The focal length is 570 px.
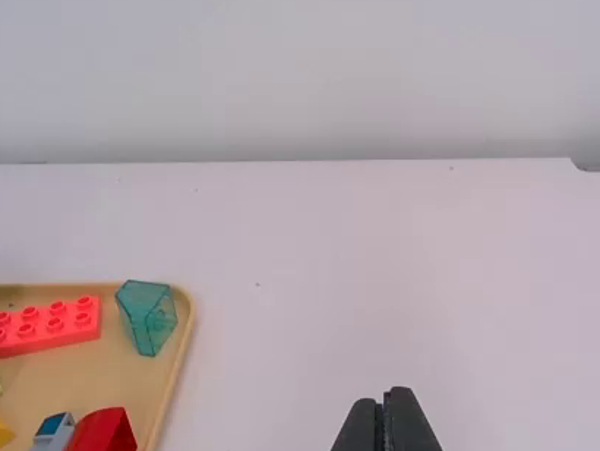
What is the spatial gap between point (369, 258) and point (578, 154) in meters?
0.292

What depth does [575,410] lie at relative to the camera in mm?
303

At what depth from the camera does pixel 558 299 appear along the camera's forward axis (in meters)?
0.376

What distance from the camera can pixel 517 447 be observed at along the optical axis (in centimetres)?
28.9

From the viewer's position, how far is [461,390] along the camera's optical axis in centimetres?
32.3

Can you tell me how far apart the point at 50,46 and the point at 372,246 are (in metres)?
0.349

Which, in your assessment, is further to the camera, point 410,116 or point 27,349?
point 410,116

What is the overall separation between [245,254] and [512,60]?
1.011 ft

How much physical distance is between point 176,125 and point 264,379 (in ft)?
1.054

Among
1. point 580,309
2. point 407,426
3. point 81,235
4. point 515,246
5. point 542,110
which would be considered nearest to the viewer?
point 407,426

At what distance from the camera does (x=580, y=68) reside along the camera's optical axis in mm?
515

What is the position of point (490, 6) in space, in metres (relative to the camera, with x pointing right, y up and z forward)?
(0.171, 0.196, 0.491)

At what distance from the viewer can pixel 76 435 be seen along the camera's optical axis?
29.5 cm

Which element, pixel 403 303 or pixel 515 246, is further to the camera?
pixel 515 246

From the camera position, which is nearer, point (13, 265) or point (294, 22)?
point (13, 265)

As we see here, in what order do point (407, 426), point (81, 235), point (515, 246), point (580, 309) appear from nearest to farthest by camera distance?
point (407, 426) → point (580, 309) → point (515, 246) → point (81, 235)

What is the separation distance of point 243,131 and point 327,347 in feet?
0.943

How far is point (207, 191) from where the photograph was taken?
20.86 inches

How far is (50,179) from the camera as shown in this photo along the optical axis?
56.7 cm

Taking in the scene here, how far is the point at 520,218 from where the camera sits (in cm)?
46.0

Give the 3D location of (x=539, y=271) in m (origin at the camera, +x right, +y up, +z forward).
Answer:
(0.177, -0.034, 0.403)

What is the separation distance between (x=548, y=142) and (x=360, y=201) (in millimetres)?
221

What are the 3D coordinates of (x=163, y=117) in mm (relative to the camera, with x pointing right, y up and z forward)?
(-131, 105, 580)
